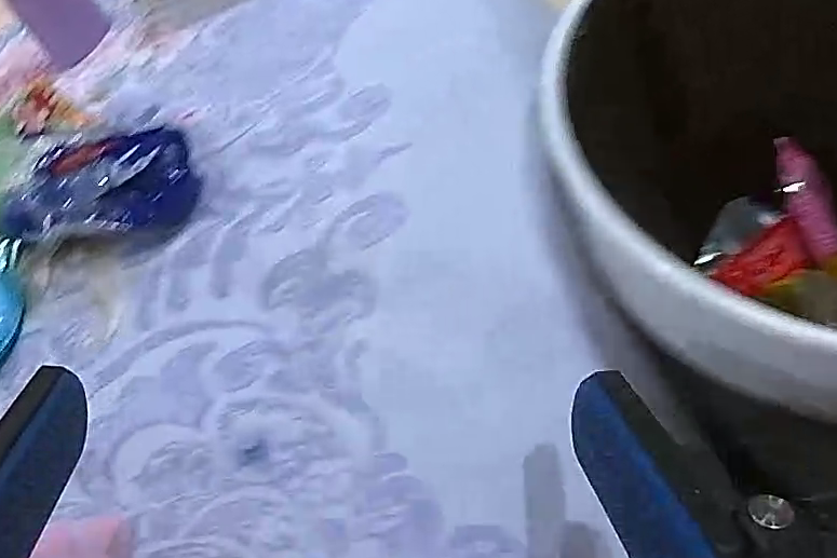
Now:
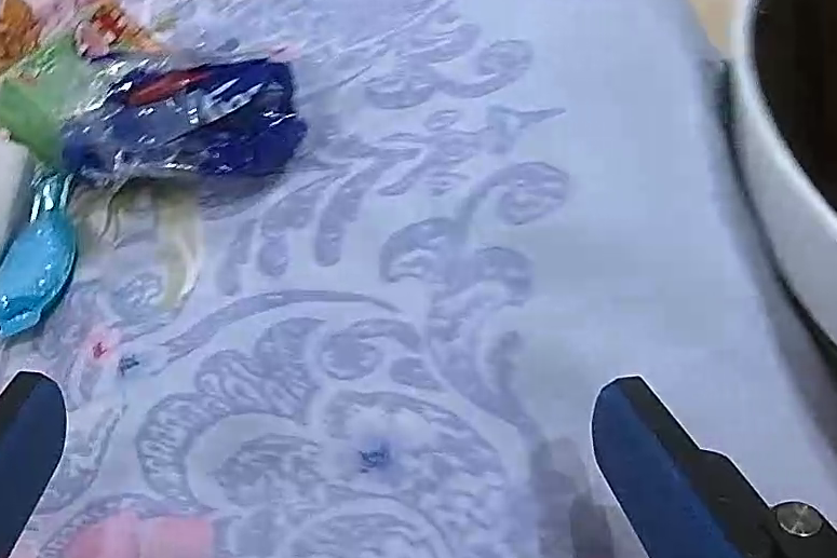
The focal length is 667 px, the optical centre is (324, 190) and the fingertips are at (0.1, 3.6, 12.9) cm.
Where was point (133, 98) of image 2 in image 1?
[56, 169]
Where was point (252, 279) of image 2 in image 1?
[162, 315]
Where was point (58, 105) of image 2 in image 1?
out of view
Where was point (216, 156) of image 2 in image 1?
[127, 213]
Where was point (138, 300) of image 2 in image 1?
[74, 343]
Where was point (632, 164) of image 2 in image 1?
[461, 188]
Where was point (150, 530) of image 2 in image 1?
[82, 529]
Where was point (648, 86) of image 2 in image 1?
[488, 115]
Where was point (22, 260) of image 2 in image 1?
out of view
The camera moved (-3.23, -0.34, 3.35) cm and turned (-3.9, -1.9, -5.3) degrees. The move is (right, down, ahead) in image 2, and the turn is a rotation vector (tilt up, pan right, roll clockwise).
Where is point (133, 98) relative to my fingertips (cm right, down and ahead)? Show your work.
Same point in image 1: (56, 169)
Lens distortion: too large to triangulate
Depth by eye ≈ 23.0 cm
Right of the camera ≈ -6.8 cm
Down from the camera ≈ -3.3 cm
Offset = (right, down, depth) - fingertips = (-6.8, -3.3, 23.0) - (0.1, 3.6, 12.9) = (-6.9, -6.9, 10.1) cm
Between the fingers? no
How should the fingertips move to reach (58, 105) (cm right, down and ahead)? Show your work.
Same point in image 1: out of view, so can't triangulate
Depth by eye ≈ 25.6 cm
Right of the camera ≈ -10.9 cm
Down from the camera ≈ -3.5 cm
Offset = (right, down, depth) - fingertips = (-10.9, -3.5, 25.6) - (0.1, 3.6, 12.9) = (-11.0, -7.1, 12.7) cm
Between the fingers? no
